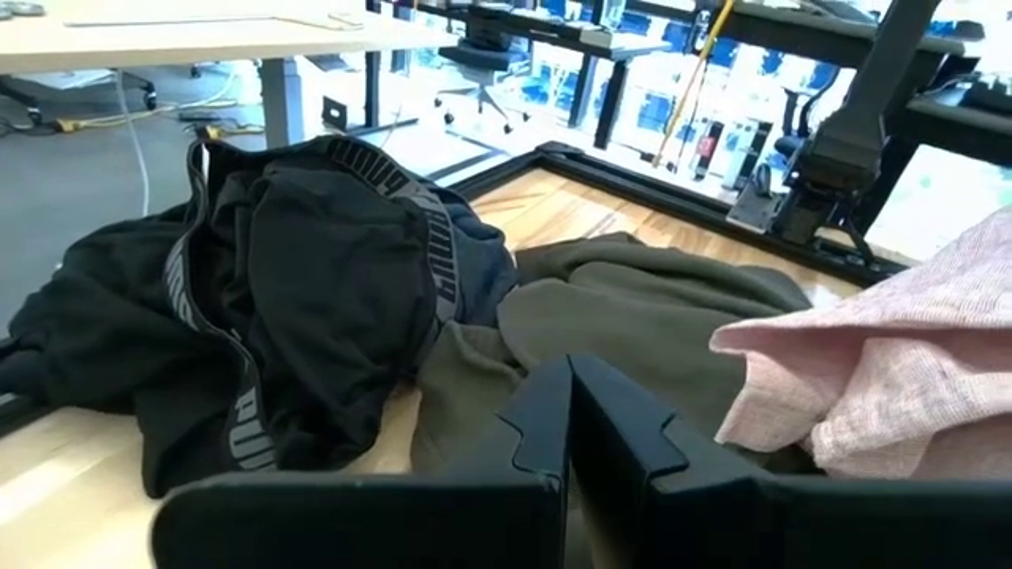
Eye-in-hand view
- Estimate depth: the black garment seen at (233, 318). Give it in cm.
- 27.7 centimeters.
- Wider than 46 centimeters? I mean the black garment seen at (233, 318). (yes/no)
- No.
